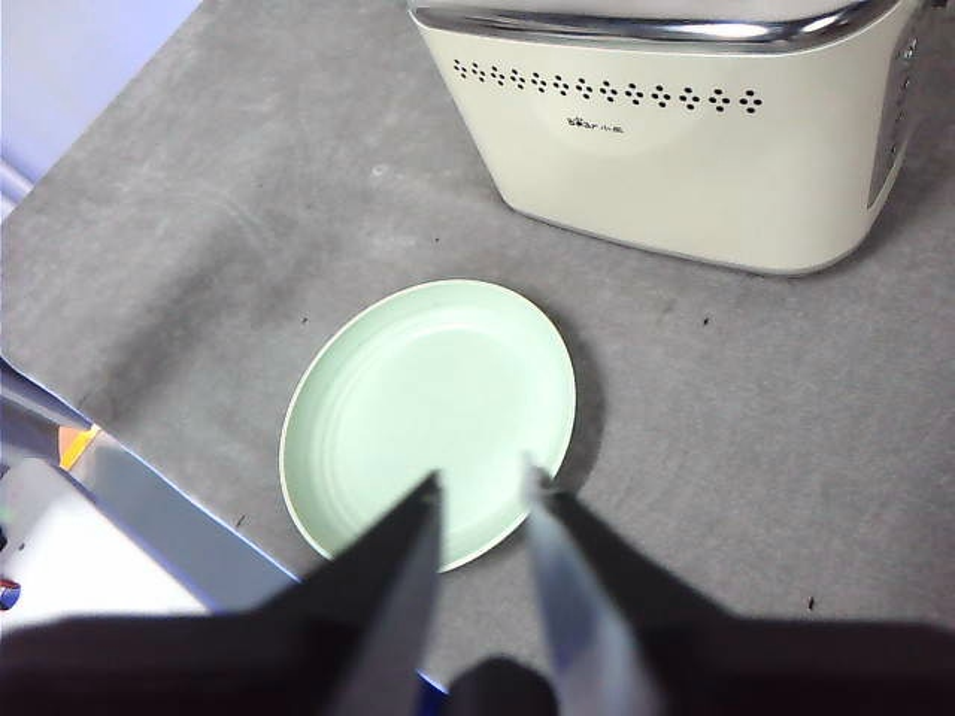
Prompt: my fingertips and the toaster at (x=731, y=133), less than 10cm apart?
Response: No

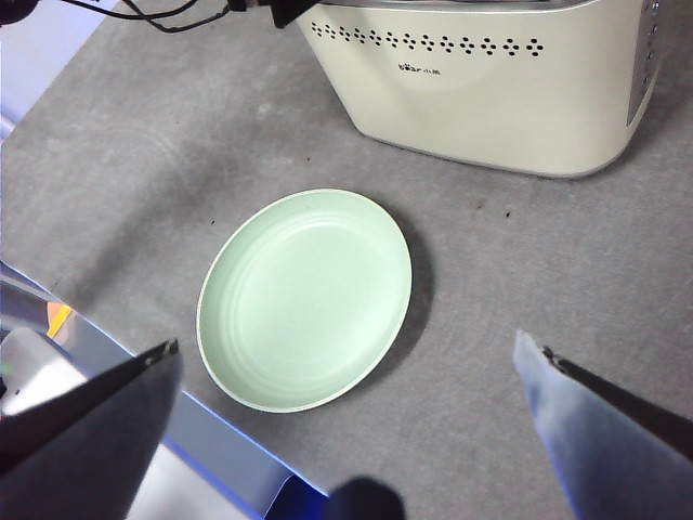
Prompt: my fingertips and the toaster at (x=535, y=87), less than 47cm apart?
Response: Yes

